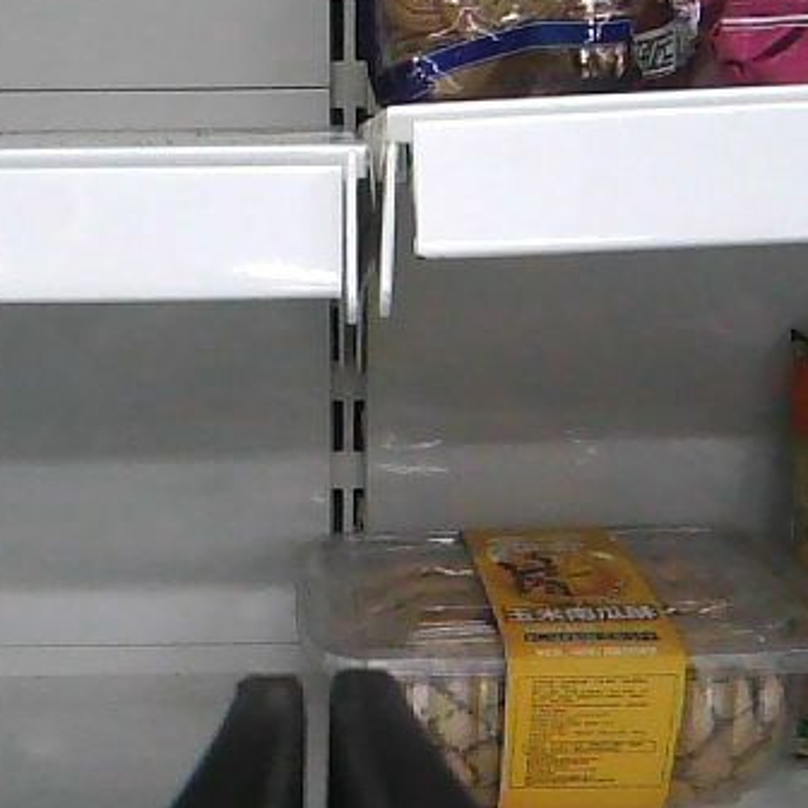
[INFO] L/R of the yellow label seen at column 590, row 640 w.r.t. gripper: right
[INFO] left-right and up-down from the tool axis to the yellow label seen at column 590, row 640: right: 4.7 inches and down: 6.9 inches
